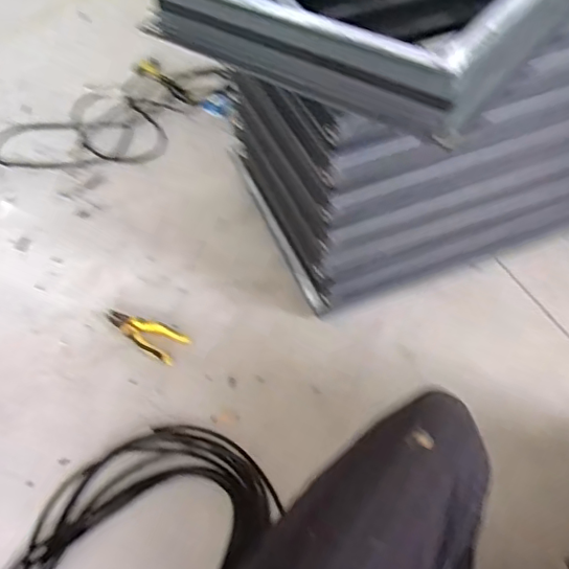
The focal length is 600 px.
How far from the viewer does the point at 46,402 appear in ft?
3.82

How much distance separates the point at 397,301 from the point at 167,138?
2.685ft

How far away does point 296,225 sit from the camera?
1.18 m

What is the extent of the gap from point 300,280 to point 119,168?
25.88 inches

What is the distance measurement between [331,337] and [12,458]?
637 millimetres

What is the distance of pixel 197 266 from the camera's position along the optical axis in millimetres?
1380

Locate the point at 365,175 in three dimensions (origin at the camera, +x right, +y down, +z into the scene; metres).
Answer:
(0.134, -0.181, 0.992)

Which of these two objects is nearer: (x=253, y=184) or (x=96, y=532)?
(x=96, y=532)

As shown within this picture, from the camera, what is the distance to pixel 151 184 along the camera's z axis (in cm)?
152.6

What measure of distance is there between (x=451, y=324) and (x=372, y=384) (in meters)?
0.21

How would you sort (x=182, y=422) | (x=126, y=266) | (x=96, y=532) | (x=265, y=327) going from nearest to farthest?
(x=96, y=532) < (x=182, y=422) < (x=265, y=327) < (x=126, y=266)

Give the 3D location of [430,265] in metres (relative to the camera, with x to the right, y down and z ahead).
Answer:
(0.309, -0.041, 1.271)

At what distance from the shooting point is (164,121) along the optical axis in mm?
1692

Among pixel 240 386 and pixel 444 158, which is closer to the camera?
pixel 444 158

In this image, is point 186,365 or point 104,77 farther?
point 104,77

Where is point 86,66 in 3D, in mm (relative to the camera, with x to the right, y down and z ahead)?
(-612, -673, 1851)

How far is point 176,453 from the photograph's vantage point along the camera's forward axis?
1065 millimetres

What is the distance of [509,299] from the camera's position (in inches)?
48.58

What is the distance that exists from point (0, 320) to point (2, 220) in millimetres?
300

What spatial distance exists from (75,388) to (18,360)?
15.9cm

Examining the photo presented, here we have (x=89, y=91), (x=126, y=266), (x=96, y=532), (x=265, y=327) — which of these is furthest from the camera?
(x=89, y=91)

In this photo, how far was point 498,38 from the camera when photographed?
739mm

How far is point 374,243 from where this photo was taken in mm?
1132
